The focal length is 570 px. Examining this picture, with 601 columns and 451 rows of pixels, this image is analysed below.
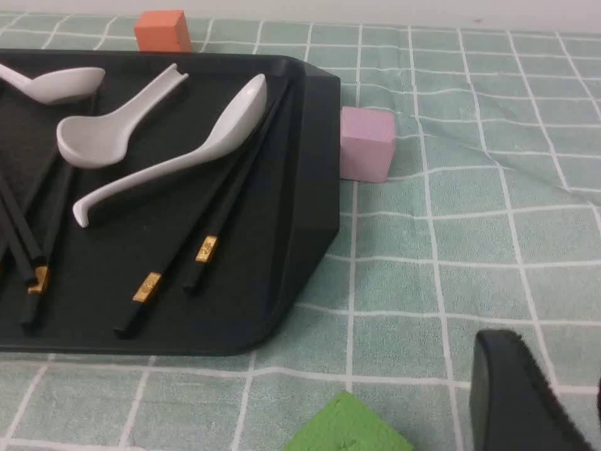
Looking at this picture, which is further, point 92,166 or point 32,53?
point 32,53

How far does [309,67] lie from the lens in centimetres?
47.1

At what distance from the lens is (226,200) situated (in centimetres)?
36.5

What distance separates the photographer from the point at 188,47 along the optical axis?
54.4 cm

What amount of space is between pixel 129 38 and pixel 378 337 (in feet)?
1.400

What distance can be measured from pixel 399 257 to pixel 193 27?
425 millimetres

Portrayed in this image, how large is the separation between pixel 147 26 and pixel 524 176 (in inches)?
13.31

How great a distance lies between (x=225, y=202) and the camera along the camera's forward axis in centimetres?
36.4

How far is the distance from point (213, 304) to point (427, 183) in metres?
0.172

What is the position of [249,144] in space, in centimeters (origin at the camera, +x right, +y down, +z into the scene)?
(-3.7, -5.9, 41.6)

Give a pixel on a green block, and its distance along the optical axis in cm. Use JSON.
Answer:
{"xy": [346, 425], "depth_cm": 23.1}

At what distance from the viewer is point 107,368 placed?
0.959 ft

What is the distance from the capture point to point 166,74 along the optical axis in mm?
468

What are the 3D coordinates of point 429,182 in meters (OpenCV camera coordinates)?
(0.090, -0.030, 0.391)

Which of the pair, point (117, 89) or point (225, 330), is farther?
point (117, 89)

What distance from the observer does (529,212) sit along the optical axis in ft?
1.184

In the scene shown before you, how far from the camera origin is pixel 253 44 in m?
0.599

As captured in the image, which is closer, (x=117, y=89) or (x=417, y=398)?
(x=417, y=398)
